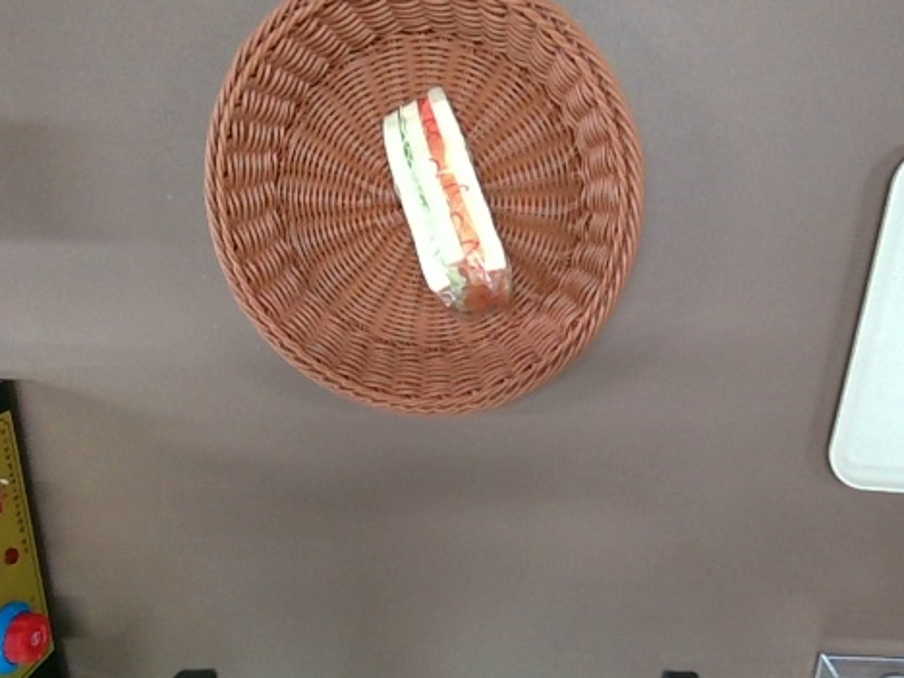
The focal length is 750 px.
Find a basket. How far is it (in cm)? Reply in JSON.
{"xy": [294, 257], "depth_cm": 55.9}
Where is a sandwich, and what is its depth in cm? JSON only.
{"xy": [445, 199], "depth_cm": 46.0}
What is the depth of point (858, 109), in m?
0.522
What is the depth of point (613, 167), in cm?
49.7
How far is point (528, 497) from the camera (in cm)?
63.0
